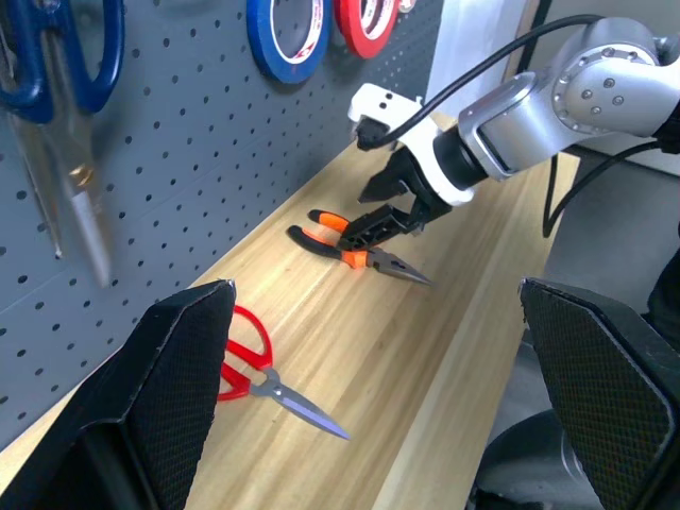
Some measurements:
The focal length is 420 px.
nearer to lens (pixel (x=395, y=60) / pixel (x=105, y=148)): pixel (x=105, y=148)
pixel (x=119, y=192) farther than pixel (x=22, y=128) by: 77 mm
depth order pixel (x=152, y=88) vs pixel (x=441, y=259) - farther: pixel (x=441, y=259)
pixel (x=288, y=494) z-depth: 265 mm
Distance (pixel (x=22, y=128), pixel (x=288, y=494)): 256 mm
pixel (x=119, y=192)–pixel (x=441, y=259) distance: 295 mm
